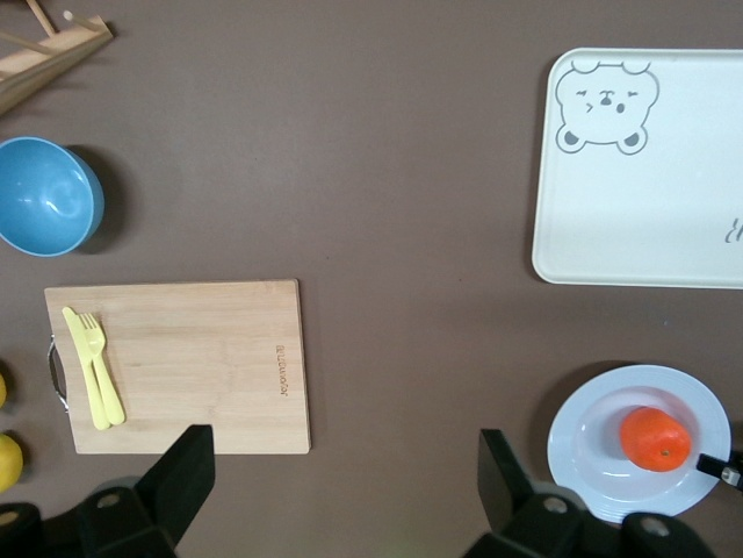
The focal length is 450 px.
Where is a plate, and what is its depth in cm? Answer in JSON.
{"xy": [589, 464], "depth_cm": 58.9}
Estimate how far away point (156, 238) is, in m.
0.568
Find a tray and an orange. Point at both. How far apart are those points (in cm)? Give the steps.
Tray: at (641, 197), depth ≈ 53.0 cm
Orange: at (656, 442), depth ≈ 54.1 cm
Difference in the image plane ≈ 29.6 cm
Depth difference = 54.1 - 53.0 = 1.1 cm
Total distance = √(difference in the image plane² + depth difference²) = √(29.6² + 1.1²) = 29.6 cm
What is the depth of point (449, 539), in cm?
63.9
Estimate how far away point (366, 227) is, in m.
0.553
